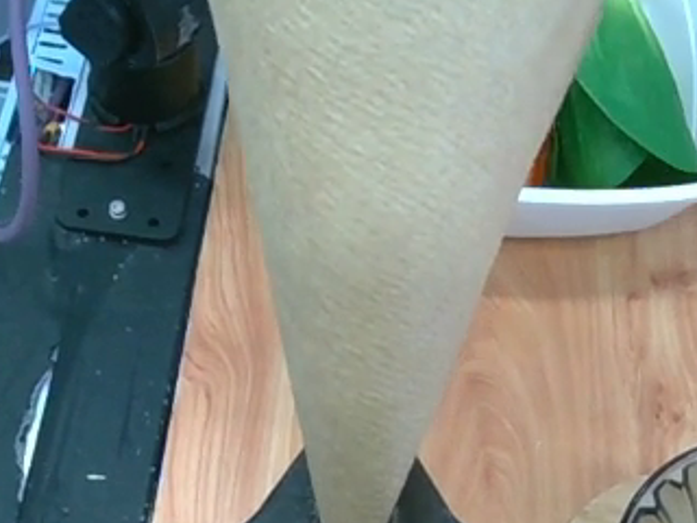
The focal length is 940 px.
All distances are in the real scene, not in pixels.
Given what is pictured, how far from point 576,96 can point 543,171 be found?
0.046 m

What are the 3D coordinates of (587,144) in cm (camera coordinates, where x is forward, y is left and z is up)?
(53.6, -13.5, 6.5)

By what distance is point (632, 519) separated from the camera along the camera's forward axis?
0.934 ft

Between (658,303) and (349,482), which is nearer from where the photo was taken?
(349,482)

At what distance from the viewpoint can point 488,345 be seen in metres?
0.531

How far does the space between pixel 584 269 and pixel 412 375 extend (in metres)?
0.482

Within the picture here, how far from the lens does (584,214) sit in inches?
20.00

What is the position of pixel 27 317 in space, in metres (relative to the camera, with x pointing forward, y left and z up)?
(0.503, 0.172, -0.031)

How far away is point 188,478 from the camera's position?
474mm

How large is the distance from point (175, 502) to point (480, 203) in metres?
0.402

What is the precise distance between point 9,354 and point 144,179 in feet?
0.417

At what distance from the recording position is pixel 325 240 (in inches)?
3.85

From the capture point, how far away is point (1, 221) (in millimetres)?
530

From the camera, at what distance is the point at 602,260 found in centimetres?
56.8

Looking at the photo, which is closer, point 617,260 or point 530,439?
point 530,439

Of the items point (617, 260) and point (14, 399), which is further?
point (617, 260)

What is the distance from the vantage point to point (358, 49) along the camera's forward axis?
0.301ft
